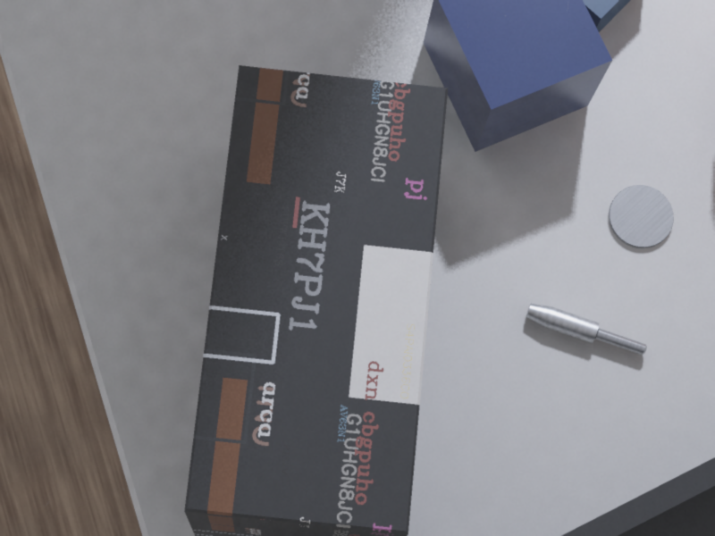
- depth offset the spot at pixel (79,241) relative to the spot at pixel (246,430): 91 millimeters.
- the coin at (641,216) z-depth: 593 millimeters.
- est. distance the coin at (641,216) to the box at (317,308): 147 millimeters.
